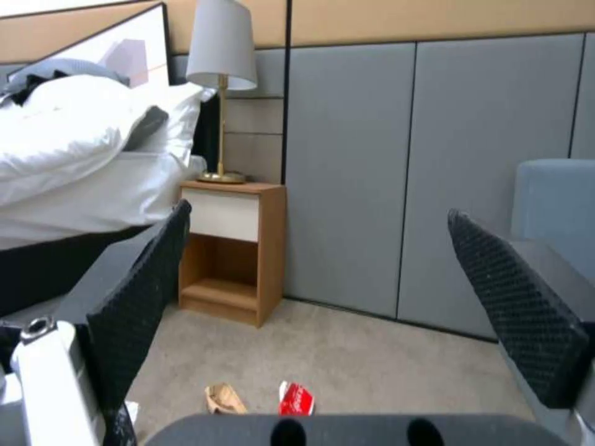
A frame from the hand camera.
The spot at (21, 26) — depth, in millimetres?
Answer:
1846
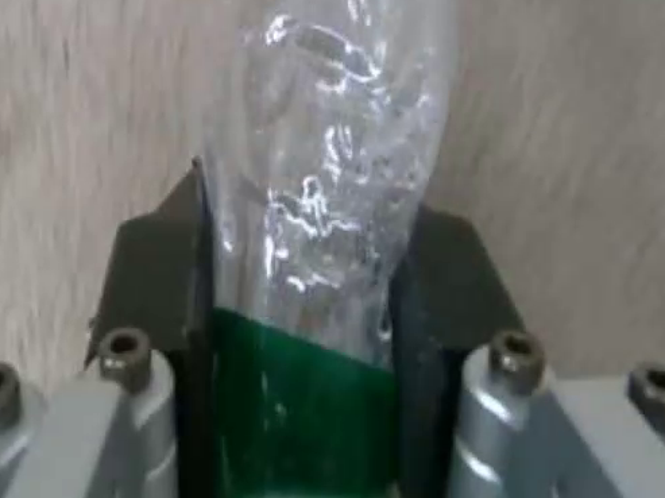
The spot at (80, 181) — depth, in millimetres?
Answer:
176
